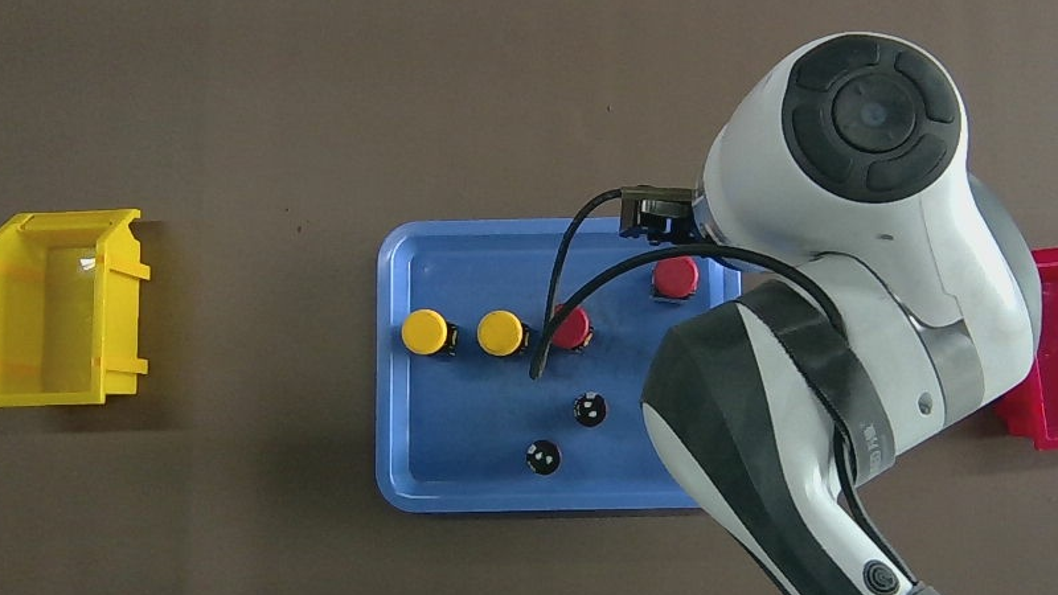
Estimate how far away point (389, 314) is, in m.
0.837
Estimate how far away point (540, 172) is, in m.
0.877
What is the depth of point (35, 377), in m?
0.842
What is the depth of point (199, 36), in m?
0.884
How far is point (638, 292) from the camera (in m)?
0.852
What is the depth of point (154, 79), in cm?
88.1
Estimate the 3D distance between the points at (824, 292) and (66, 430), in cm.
75.9
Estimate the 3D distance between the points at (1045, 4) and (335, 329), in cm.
75.7
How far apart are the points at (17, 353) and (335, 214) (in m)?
0.306
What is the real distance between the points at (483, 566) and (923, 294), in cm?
58.3
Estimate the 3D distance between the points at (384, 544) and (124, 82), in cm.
51.1
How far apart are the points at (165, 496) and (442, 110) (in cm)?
44.3
